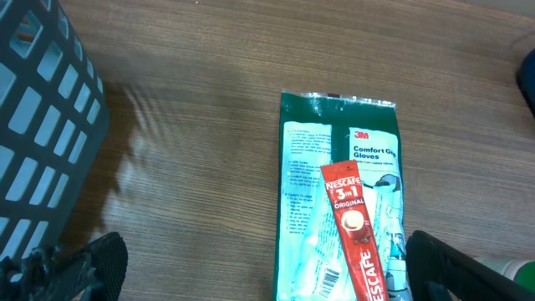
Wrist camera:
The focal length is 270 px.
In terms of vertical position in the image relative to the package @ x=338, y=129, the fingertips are further down.
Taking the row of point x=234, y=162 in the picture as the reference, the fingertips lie below it.
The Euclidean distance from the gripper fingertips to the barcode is 153 mm.
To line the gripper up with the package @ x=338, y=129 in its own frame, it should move 76 mm to the right and 35 mm down.
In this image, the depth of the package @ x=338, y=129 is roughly 293 mm.
